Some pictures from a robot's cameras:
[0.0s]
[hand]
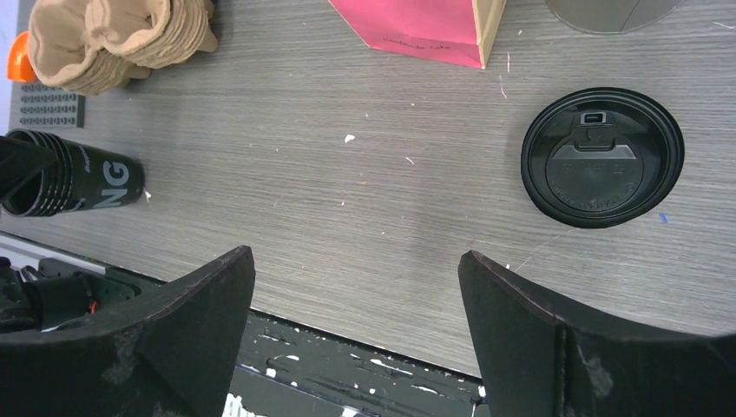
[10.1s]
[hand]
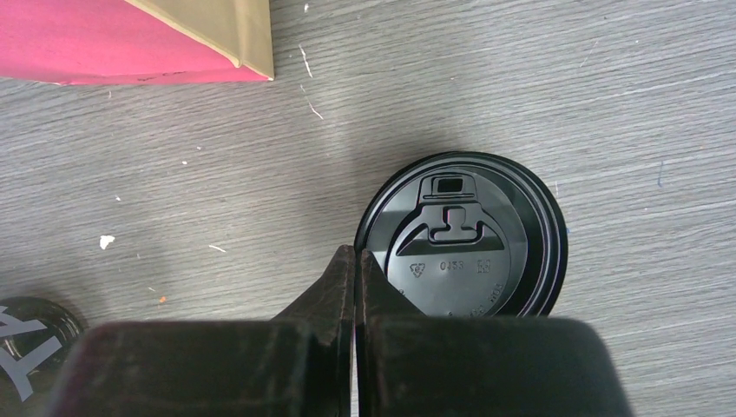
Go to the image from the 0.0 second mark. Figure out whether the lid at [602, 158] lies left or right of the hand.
Right
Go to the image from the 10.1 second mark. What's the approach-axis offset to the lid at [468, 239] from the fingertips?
0.5 in
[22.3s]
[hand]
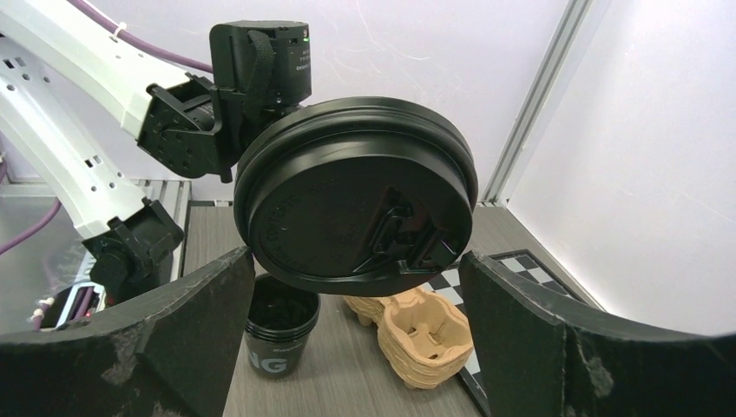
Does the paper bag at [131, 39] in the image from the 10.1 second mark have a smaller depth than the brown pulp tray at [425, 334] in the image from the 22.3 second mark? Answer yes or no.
Yes
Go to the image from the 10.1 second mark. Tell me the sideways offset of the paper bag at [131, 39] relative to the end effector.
2.4 in to the left
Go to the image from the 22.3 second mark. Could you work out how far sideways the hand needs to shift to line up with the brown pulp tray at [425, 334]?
3.4 in to the right
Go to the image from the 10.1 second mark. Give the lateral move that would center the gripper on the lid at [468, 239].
1.9 in to the right
